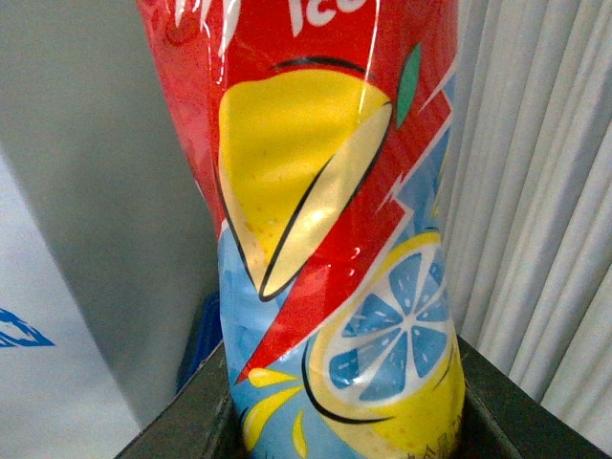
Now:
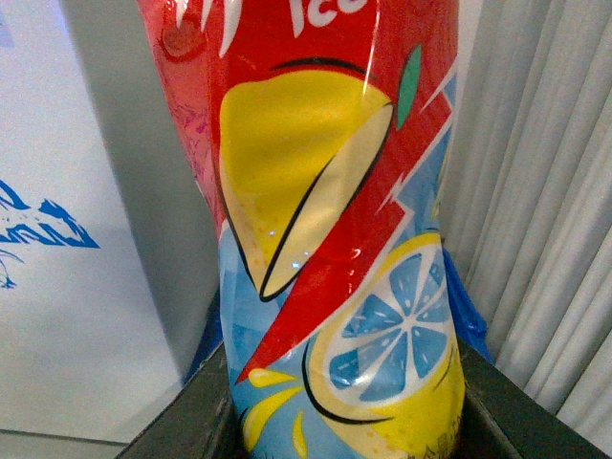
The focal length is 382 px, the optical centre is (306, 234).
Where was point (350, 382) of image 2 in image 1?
moved
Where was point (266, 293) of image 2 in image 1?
moved
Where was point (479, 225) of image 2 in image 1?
hidden
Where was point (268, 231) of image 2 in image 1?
moved
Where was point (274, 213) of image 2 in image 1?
moved
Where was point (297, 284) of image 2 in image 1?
moved
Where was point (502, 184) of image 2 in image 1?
[451, 226]
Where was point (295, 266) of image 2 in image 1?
moved
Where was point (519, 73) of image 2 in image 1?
[454, 127]
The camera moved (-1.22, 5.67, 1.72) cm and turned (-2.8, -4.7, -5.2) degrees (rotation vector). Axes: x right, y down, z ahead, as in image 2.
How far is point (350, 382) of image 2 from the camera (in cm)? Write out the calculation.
In image 1: it moved, so can't triangulate
Estimated depth ≈ 6.3 cm
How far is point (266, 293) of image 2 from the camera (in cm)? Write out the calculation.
In image 1: it moved, so can't triangulate
Estimated depth ≈ 6.5 cm
